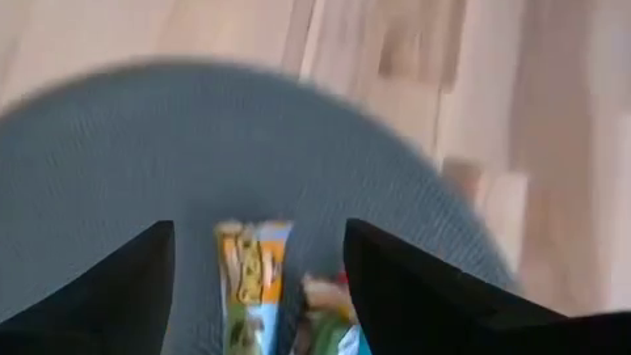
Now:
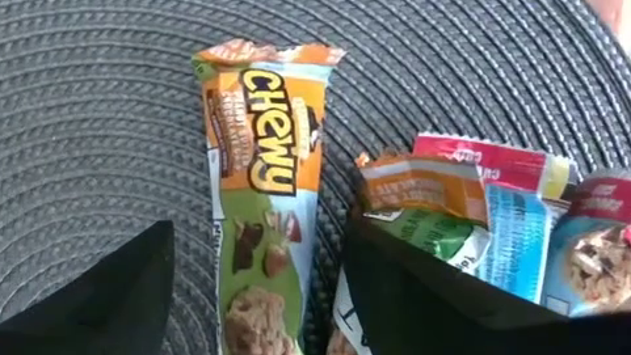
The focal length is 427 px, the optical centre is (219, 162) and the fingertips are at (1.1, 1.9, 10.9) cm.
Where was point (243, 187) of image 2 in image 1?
[235, 301]
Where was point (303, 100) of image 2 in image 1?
[269, 252]
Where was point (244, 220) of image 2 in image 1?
[236, 318]
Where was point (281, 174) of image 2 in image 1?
[254, 295]
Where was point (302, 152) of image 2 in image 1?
[266, 283]
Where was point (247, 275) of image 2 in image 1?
[235, 348]
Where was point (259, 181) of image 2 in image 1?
[242, 298]
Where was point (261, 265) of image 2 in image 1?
[242, 342]
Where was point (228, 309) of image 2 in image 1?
out of view
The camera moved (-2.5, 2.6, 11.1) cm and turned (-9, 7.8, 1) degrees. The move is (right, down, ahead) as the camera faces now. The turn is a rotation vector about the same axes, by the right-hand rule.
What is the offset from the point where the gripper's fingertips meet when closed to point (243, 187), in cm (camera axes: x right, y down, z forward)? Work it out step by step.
Same point in image 1: (235, 301)
Lens distortion: small
With the camera's turn undone = (235, 301) rotated by (9, -7.8, -1) degrees = (179, 230)
Parallax in x = 179 - 243 = -64 px
Pixels from centre = 179 - 219 = -40 px
Depth = (focal length × move right - pixels from centre × move ahead) / parallax = (427 × (-2.5) - (-40) × 11.1) / (-64) = (-1067.5 - (-444)) / (-64) = -623.5 / (-64) = 9.7 cm
Right of the camera = (x - centre x) × depth / focal length = (243 - 219) × 9.7 / 427 = 0.5 cm
Down from the camera = (y - centre y) × depth / focal length = (187 - 162) × 9.7 / 427 = 0.6 cm
From the fingertips = (right, down, depth) - fingertips = (0.5, 0.6, 9.7) - (1.1, 1.9, 10.9) = (-0.6, -1.3, -1.2) cm
Between the fingers? maybe
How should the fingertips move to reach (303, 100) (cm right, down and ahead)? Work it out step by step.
Same point in image 1: (269, 252)
Lens distortion: small
With the camera's turn undone = (269, 252) rotated by (9, -7.8, -1) degrees = (211, 183)
Parallax in x = 211 - 303 = -92 px
Pixels from centre = 211 - 219 = -8 px
Depth = (focal length × move right - pixels from centre × move ahead) / parallax = (427 × (-2.5) - (-8) × 11.1) / (-92) = (-1067.5 - (-88.8)) / (-92) = -978.7 / (-92) = 10.6 cm
Right of the camera = (x - centre x) × depth / focal length = (303 - 219) × 10.6 / 427 = 2.1 cm
Down from the camera = (y - centre y) × depth / focal length = (100 - 162) × 10.6 / 427 = -1.5 cm
From the fingertips = (right, down, depth) - fingertips = (2.1, -1.5, 10.6) - (1.1, 1.9, 10.9) = (1.0, -3.4, -0.3) cm
Between the fingers? no
